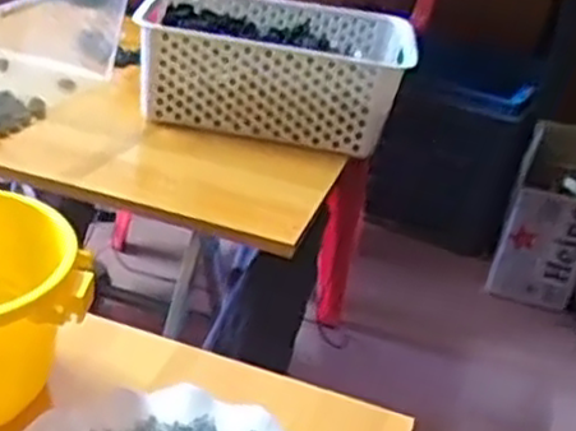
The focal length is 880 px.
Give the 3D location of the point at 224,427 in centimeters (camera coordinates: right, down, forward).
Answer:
(-3.9, 13.1, 53.2)

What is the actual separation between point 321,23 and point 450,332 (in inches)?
34.09

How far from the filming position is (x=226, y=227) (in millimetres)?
832

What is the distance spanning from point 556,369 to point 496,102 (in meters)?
0.596

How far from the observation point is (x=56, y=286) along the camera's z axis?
1.607 feet

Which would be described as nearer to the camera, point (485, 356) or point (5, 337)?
point (5, 337)

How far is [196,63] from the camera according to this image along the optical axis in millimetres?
979

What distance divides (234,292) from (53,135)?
14.00 inches

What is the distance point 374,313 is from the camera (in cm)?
182.3

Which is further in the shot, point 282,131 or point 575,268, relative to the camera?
point 575,268

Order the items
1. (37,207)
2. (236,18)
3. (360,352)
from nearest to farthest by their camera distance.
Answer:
(37,207) < (236,18) < (360,352)

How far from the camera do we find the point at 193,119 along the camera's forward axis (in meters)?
1.018

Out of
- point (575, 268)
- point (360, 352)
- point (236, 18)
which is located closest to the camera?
point (236, 18)

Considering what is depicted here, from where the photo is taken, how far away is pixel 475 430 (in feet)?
5.070

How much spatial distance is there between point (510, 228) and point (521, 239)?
3.0cm

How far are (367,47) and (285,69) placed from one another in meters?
0.218

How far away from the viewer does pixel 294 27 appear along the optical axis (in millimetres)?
1144

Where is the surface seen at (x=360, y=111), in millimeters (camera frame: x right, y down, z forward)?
(78, -113, 1007)

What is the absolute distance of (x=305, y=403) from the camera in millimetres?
612

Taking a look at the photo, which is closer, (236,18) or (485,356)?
(236,18)

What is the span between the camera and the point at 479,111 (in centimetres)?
193.6

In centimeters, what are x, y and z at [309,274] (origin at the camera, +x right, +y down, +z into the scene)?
(3.8, 10.9, 162.3)

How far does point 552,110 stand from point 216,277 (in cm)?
93.9
